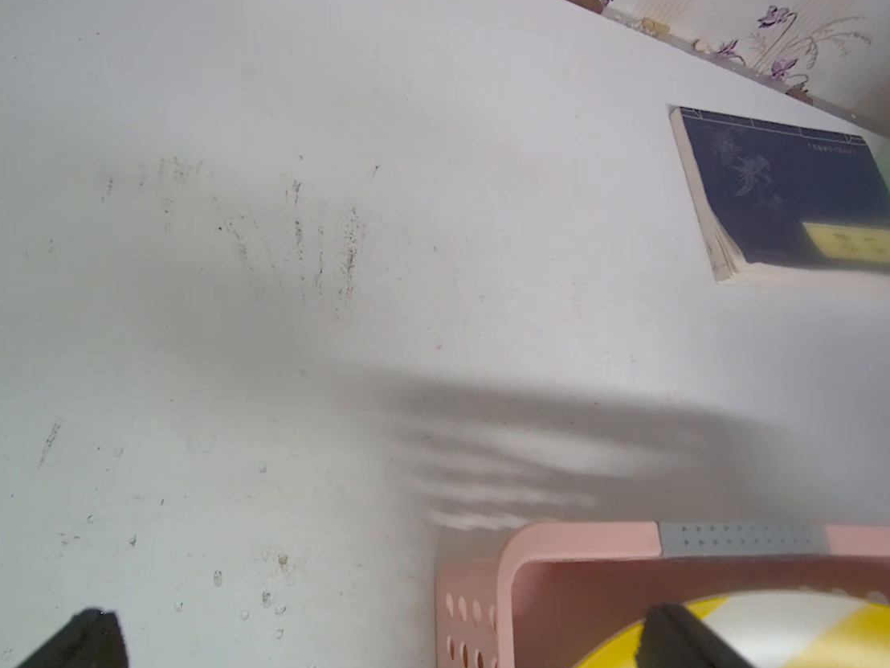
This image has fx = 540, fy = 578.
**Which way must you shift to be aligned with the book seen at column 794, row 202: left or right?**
right

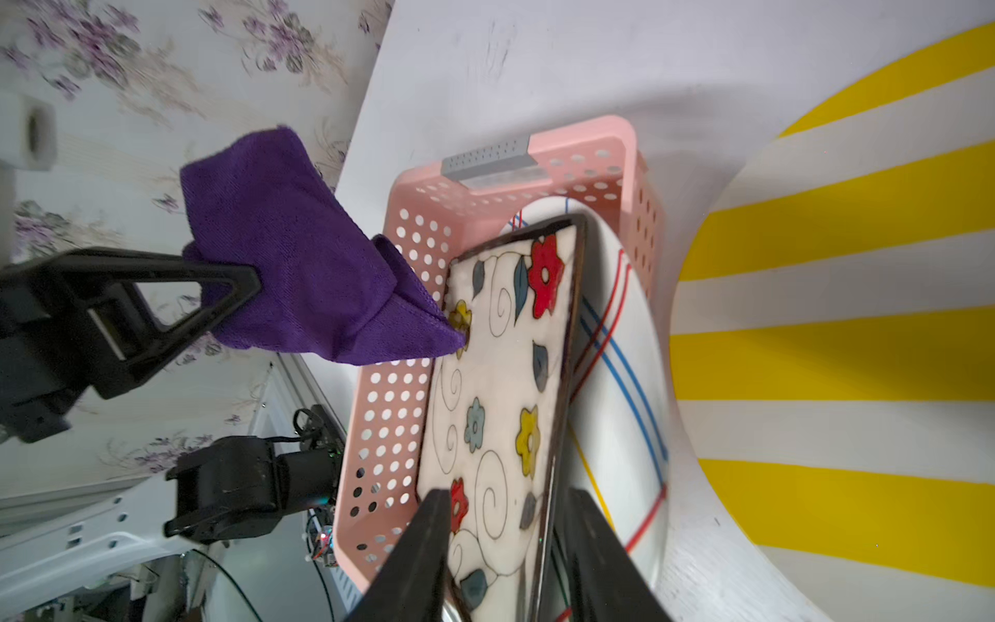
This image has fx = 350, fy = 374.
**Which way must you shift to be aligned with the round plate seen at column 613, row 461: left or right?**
right

